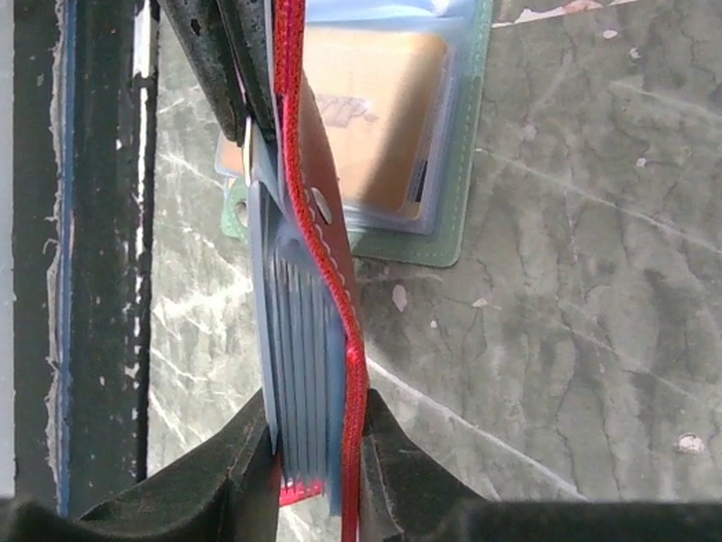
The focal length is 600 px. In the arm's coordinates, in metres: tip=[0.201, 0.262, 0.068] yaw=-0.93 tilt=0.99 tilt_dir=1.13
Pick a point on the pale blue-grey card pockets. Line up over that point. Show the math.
Pale blue-grey card pockets: pixel (301, 344)
Spot straight below the gripper: (431, 378)
Error right in the picture ≈ 0.021 m (measured parallel to the ground, though from here the point appears left of the landing spot)
Error up in the picture ≈ 0.017 m
Picture right, in the arm's axes = (cos(yaw), sin(yaw)) = (cos(-0.93), sin(-0.93)) = (0.598, -0.802)
Picture up, in the arm's axes = (-sin(yaw), cos(yaw)) = (0.802, 0.598)
Move = error right · picture right + error up · picture up = 0.021 · (0.598, -0.802) + 0.017 · (0.802, 0.598) = (0.026, -0.007) m
Target = tip + move = (0.201, 0.262) + (0.026, -0.007) = (0.227, 0.255) m
Distance to move = √(0.026² + (-0.007)²) = 0.027 m
Lined up before moving (within 0.02 m)? 0.027 ≥ 0.02, so no
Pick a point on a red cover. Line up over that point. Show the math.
Red cover: pixel (349, 372)
Spot straight below the gripper: (431, 378)
Error right in the picture ≈ 0.028 m (measured parallel to the ground, though from here the point appears left of the landing spot)
Error up in the picture ≈ 0.011 m
Picture right, in the arm's axes = (cos(yaw), sin(yaw)) = (cos(-0.93), sin(-0.93)) = (0.598, -0.802)
Picture up, in the arm's axes = (-sin(yaw), cos(yaw)) = (0.802, 0.598)
Move = error right · picture right + error up · picture up = 0.028 · (0.598, -0.802) + 0.011 · (0.802, 0.598) = (0.026, -0.016) m
Target = tip + move = (0.201, 0.262) + (0.026, -0.016) = (0.227, 0.246) m
Distance to move = √(0.026² + (-0.016)²) = 0.031 m
Lined up before moving (within 0.02 m)? 0.031 ≥ 0.02, so no
